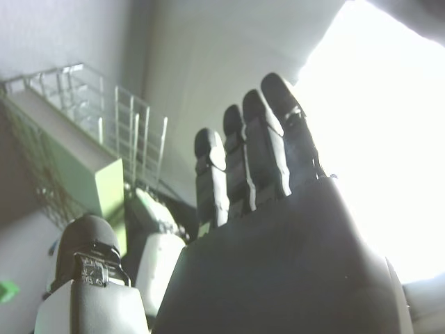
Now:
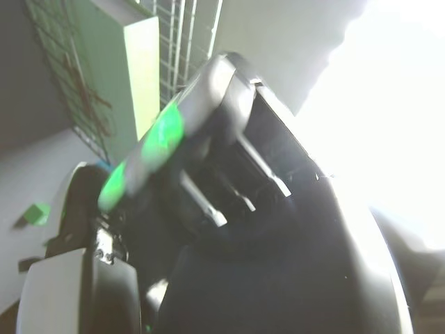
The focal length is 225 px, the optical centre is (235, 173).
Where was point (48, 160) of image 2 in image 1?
[16, 240]
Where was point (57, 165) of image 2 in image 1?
[24, 243]
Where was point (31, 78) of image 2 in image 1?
[9, 176]
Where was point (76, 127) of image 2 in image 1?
[43, 208]
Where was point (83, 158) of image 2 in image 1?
[50, 233]
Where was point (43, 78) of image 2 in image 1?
[19, 174]
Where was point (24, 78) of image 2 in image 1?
[2, 177]
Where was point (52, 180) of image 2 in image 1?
[18, 258]
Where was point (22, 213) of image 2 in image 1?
out of view
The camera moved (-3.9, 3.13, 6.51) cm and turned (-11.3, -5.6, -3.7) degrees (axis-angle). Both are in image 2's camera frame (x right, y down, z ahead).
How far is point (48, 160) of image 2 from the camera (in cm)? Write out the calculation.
Same point in image 1: (16, 240)
Lens distortion: too large to triangulate
Estimated depth ≈ 33.0 cm
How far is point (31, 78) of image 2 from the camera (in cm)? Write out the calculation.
Same point in image 1: (9, 176)
Lens distortion: too large to triangulate
Estimated depth ≈ 24.0 cm
